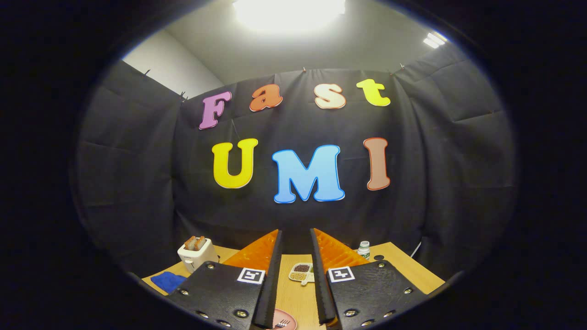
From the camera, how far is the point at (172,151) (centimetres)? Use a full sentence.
From the lens, the point at (172,151) is about 80.7 cm away.
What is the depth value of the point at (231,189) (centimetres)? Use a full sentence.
The z-distance from the camera to the point at (231,189) is 74.7 cm.
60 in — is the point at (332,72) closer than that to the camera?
yes
